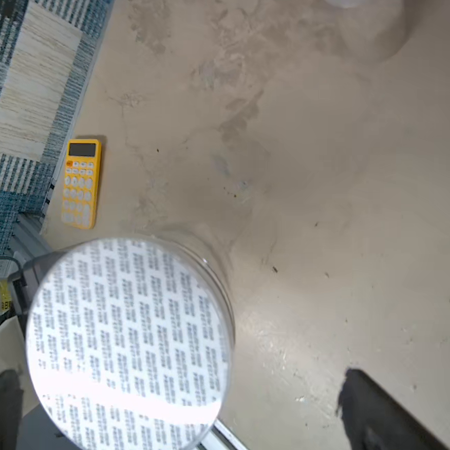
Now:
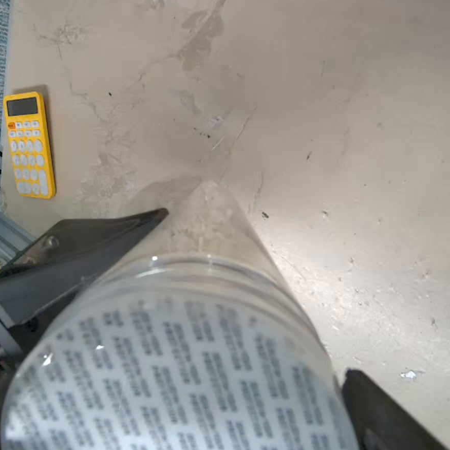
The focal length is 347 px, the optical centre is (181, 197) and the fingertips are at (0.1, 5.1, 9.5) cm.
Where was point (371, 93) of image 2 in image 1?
[371, 180]
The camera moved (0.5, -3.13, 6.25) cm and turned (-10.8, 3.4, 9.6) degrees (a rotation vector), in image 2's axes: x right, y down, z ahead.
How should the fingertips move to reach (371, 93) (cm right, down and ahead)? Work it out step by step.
Same point in image 1: (371, 180)
Lens distortion: small
Corrected for the turn = (371, 180) rotated by (10.8, -3.4, -9.6) degrees = (340, 84)
Shift in x = 340 - 371 = -31 px
Pixels from centre = 340 - 181 = 159 px
Depth = (focal length * move right - pixels from centre * move ahead) / shift = (347 * 0.5 - 159 * 6.25) / (-31) = (173.5 - 993.75) / (-31) = -820.25 / (-31) = 26.5 cm
Right of the camera ~ 14.5 cm
Down from the camera ~ -7.4 cm
From the fingertips = (right, down, depth) - fingertips = (14.5, -7.4, 26.5) - (0.1, 5.1, 9.5) = (14.4, -12.5, 17.0) cm
Between the fingers? no
